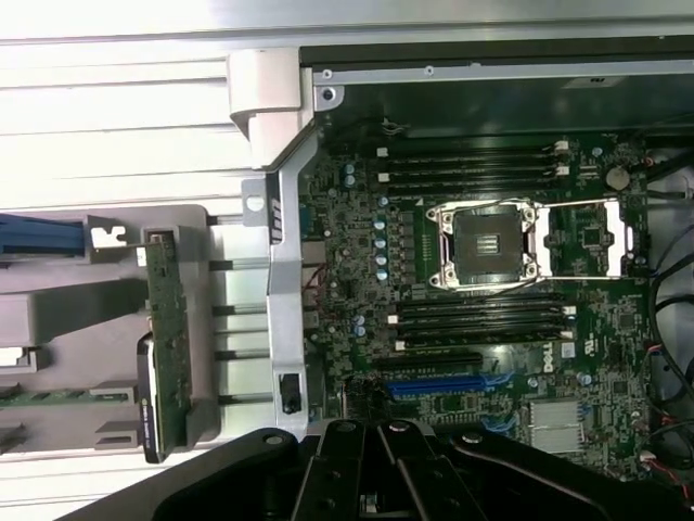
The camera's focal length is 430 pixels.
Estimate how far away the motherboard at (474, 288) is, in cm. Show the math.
Actual size ~ 23.9 cm
Edge pixels: (472, 139), (476, 421)
Size in pixels = sqrt((476 - 472)**2 + (421 - 139)**2) = 282 px
Depth = focal length * actual size / size in pixels = 430 * 23.9 / 282 = 36.4 cm
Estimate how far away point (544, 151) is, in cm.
35.4
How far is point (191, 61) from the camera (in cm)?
36.8
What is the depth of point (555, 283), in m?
0.36
